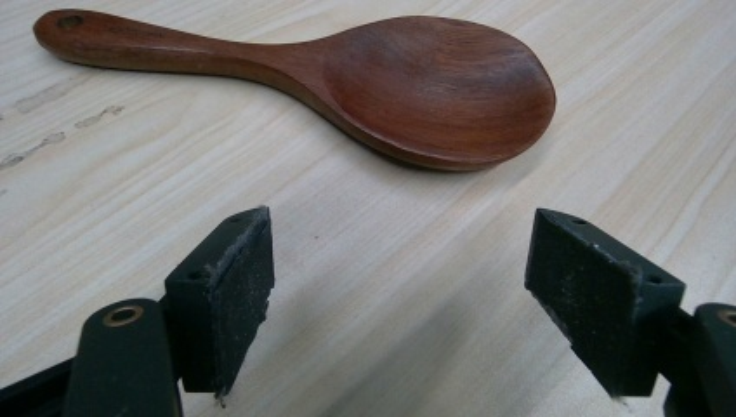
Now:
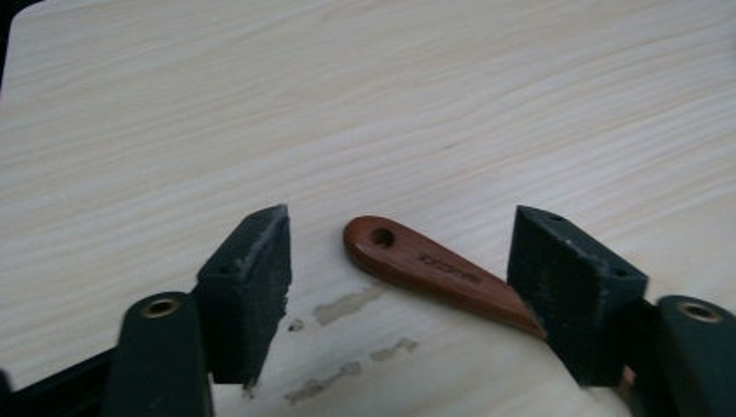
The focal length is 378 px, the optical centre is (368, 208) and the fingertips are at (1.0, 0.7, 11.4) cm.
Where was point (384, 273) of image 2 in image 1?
[93, 60]
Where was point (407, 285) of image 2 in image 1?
[116, 66]
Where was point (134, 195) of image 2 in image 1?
out of view
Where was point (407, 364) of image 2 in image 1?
[111, 123]
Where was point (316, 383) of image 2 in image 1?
[17, 155]
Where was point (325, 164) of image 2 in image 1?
out of view
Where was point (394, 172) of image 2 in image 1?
out of view
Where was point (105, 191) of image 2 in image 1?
out of view
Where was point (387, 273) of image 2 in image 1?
[96, 59]
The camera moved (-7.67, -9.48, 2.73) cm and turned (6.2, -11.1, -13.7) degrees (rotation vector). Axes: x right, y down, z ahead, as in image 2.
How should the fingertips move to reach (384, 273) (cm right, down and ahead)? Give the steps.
In image 1: (93, 60)
Lens distortion: small
Without the rotation = (93, 60) rotated by (-6.2, 11.1, 13.7) degrees = (231, 73)
Shift in y = 73 - 273 = -200 px
Pixels from centre = 73 - 208 = -135 px
Depth = (focal length * move down - pixels from centre * move ahead) / shift = (378 * (-9.48) - (-135) * 2.73) / (-200) = (-3583.44 - (-368.55)) / (-200) = -3214.89 / (-200) = 16.1 cm
Right of the camera = (x - centre x) * depth / focal length = (384 - 368) * 16.1 / 378 = 0.7 cm
Down from the camera = (y - centre y) * depth / focal length = (273 - 208) * 16.1 / 378 = 2.8 cm
From the fingertips = (right, down, depth) - fingertips = (0.7, 2.8, 16.1) - (1.0, 0.7, 11.4) = (-0.3, 2.1, 4.7) cm
Between the fingers? no
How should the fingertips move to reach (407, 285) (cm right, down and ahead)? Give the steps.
In image 1: (116, 66)
Lens distortion: small
Without the rotation = (116, 66) rotated by (-6.2, 11.1, 13.7) degrees = (247, 81)
Shift in y = 81 - 285 = -204 px
Pixels from centre = 81 - 208 = -127 px
Depth = (focal length * move down - pixels from centre * move ahead) / shift = (378 * (-9.48) - (-127) * 2.73) / (-204) = (-3583.44 - (-346.71)) / (-204) = -3236.73 / (-204) = 15.9 cm
Right of the camera = (x - centre x) * depth / focal length = (407 - 368) * 15.9 / 378 = 1.6 cm
Down from the camera = (y - centre y) * depth / focal length = (285 - 208) * 15.9 / 378 = 3.2 cm
From the fingertips = (right, down, depth) - fingertips = (1.6, 3.2, 15.9) - (1.0, 0.7, 11.4) = (0.6, 2.5, 4.5) cm
Between the fingers? no
